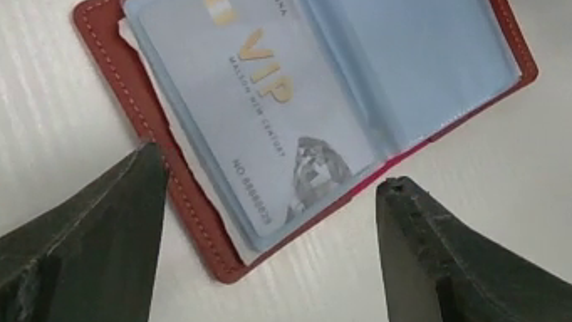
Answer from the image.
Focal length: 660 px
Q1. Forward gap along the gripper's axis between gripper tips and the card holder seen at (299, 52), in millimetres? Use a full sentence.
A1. In the pointing direction, the distance still to close between the jaws and the card holder seen at (299, 52) is 84 mm.

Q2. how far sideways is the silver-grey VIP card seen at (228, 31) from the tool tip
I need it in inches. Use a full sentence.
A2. Laterally, the silver-grey VIP card seen at (228, 31) lies away from the gripper tips by 0.7 in left.

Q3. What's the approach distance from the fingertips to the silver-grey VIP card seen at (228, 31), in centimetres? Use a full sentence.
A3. The forward offset of the silver-grey VIP card seen at (228, 31) from the gripper's fingertips along the gripper's pointing direction is 8.3 cm.

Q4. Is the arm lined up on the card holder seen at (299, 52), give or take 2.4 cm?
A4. no

